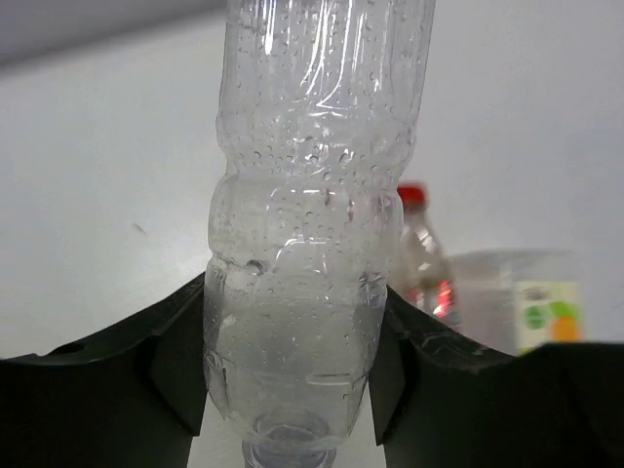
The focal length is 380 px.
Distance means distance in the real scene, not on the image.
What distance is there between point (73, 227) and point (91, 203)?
0.03 metres

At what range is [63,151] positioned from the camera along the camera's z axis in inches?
13.29

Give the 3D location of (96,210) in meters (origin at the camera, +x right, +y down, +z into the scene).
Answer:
(-0.183, -0.024, 0.334)

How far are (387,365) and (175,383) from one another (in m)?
0.05

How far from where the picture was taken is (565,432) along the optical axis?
35mm

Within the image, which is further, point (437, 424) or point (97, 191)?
point (97, 191)

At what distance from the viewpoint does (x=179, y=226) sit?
1.118 feet

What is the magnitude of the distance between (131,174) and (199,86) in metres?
0.11

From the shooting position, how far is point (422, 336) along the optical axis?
83 mm

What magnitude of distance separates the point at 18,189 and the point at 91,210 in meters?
0.06

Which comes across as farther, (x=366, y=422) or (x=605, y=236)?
(x=605, y=236)

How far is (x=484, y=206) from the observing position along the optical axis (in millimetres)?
383

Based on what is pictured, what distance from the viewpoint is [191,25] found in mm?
367

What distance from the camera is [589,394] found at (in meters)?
0.03

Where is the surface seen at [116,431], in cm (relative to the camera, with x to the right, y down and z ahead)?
(-3.4, 3.5, 6.9)

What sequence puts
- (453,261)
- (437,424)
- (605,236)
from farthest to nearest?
1. (605,236)
2. (453,261)
3. (437,424)

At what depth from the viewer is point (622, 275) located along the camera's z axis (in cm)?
39.0

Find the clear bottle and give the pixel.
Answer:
(312, 195)
